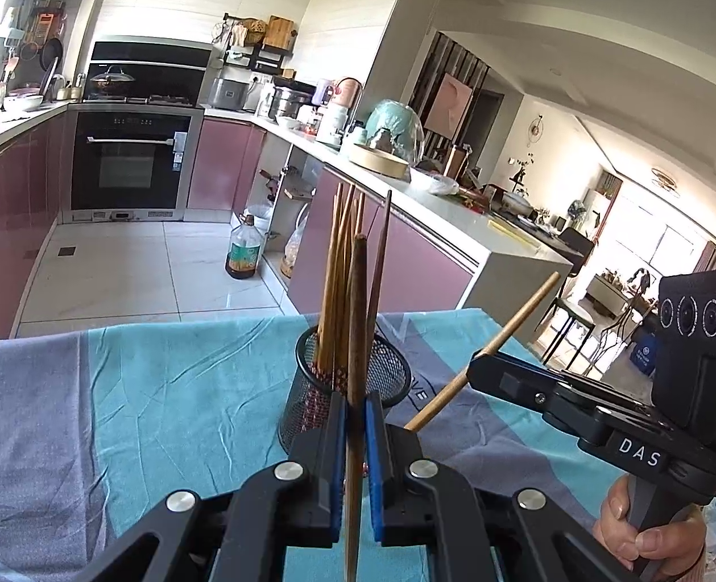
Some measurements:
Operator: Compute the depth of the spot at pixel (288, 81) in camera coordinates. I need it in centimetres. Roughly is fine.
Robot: The distance between the lens and the spot at pixel (288, 81) is 177 centimetres.
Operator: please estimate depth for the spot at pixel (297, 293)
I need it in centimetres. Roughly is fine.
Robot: The distance between the lens and the spot at pixel (297, 293) is 156 centimetres.
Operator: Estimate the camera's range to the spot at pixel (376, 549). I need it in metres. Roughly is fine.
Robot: From the lens, the spot at pixel (376, 549) is about 0.21 metres away.
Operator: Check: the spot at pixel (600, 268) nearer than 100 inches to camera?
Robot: no
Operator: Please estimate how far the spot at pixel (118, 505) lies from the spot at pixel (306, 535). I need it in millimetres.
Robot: As the crow flies, the spot at pixel (118, 505) to the spot at pixel (306, 535) is 214 millimetres.
